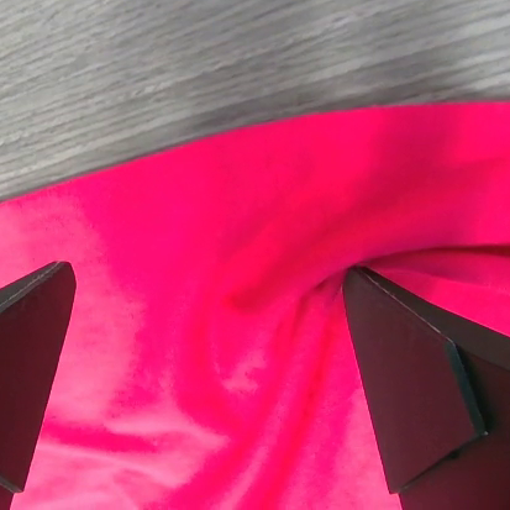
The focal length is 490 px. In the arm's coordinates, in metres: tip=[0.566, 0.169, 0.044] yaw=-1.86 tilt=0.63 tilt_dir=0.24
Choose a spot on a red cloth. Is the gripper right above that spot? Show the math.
Red cloth: pixel (208, 392)
Going straight down, the gripper lands at: (222, 251)
Offset right in the image ≈ -0.007 m
Offset up in the image ≈ -0.063 m
Image right, in the arm's axes = (cos(yaw), sin(yaw)) = (cos(-1.86), sin(-1.86)) = (-0.285, -0.958)
Image up, in the arm's axes = (-sin(yaw), cos(yaw)) = (0.958, -0.285)
Move = offset right · image right + offset up · image up = -0.007 · (-0.285, -0.958) + (-0.063) · (0.958, -0.285) = (-0.058, 0.025) m
New position = tip + move = (0.566, 0.169) + (-0.058, 0.025) = (0.508, 0.194) m
Length of the move = √((-0.058)² + 0.025²) = 0.063 m
Lined up (within 0.02 m)? 0.063 ≥ 0.02, so no
